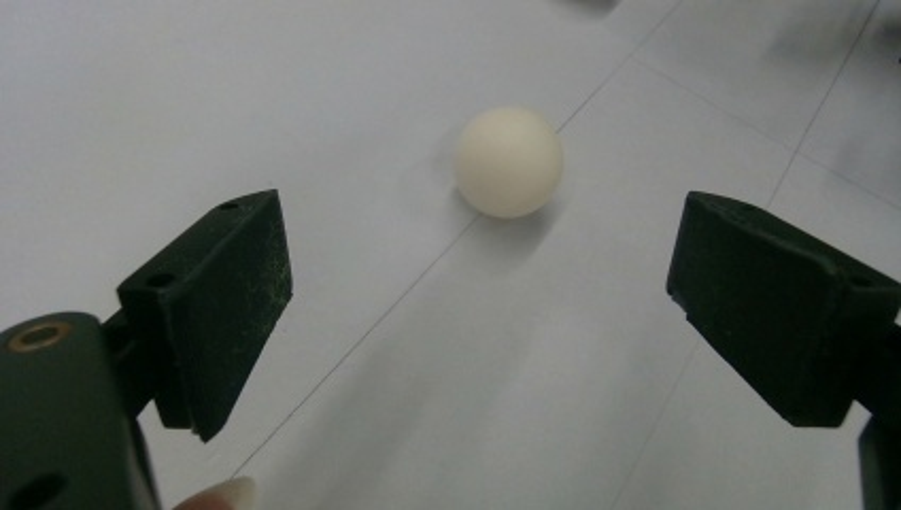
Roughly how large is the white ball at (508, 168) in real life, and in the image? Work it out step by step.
Real span ≈ 3.7 cm
Edge pixels: (508, 109), (508, 217)
Apparent span = 217 − 109 = 108 px
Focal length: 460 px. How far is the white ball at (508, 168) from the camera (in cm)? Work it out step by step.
Depth = focal length × real span / apparent span = 460 × 3.7 / 108 = 15.8 cm
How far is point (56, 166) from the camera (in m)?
0.172
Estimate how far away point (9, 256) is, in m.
0.154
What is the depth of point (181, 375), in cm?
6.7
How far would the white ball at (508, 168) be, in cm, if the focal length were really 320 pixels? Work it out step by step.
Depth = focal length × real span / apparent span = 320 × 3.7 / 108 = 11.0 cm
